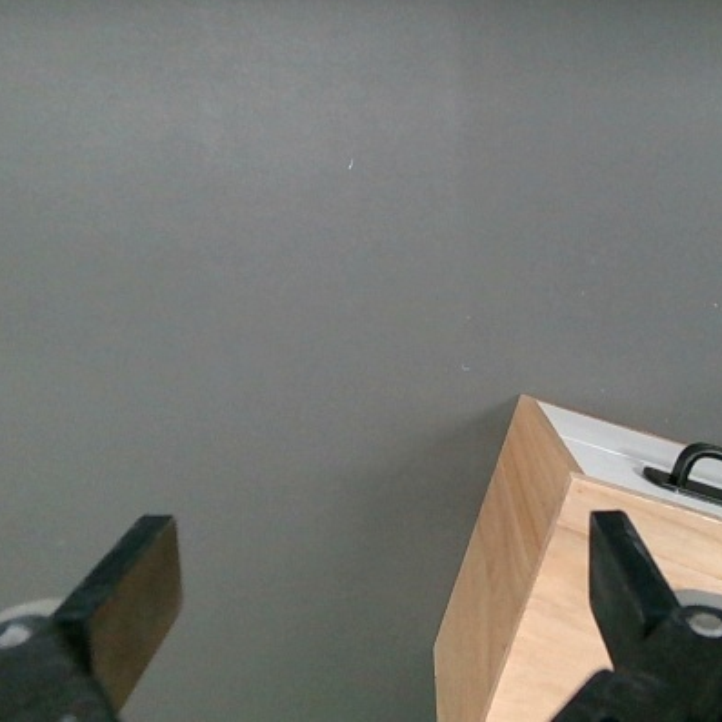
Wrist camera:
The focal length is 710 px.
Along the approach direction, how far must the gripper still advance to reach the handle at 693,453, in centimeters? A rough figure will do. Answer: 30 centimeters.
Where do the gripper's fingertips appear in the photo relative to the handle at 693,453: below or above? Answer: Below.
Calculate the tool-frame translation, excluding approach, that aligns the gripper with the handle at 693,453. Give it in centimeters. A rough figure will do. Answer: 19 centimeters right, then 7 centimeters down.
